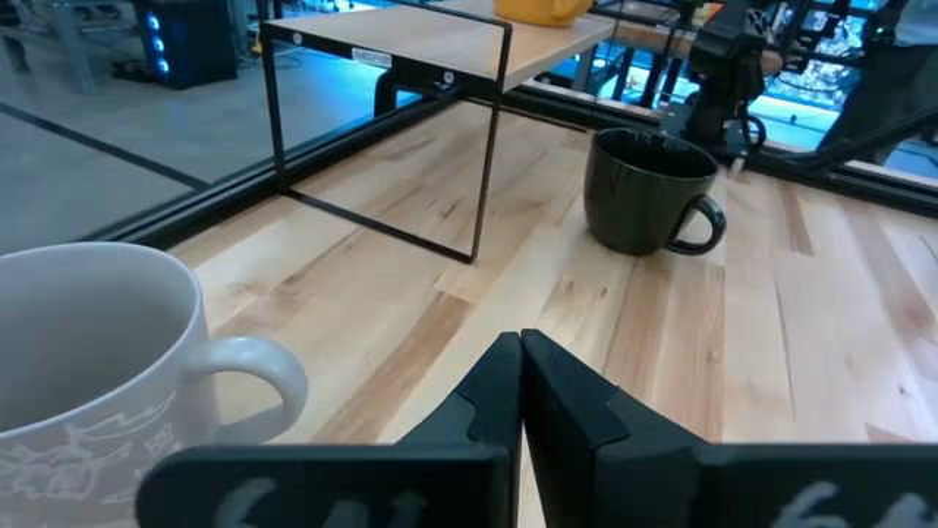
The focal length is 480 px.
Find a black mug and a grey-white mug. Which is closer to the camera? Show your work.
Black mug: pixel (644, 191), depth: about 38.4 cm
Grey-white mug: pixel (88, 365), depth: about 22.7 cm
Depths: 22.7 < 38.4
Answer: grey-white mug
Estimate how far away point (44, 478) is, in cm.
14.8
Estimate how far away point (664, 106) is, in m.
0.818
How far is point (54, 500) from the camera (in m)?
0.156
